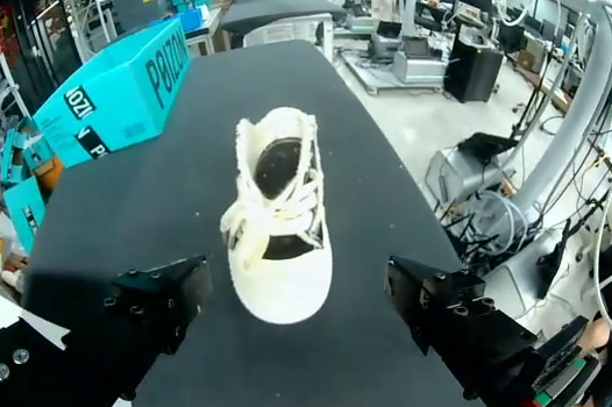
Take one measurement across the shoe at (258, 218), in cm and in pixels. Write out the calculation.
Physical span ≈ 9.1 cm
Edges: (220, 223), (324, 211)
Apparent span = √((324 − 220)² + (223 − 211)²) = 105 px
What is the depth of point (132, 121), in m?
0.356
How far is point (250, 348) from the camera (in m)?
0.181
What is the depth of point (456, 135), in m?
1.507
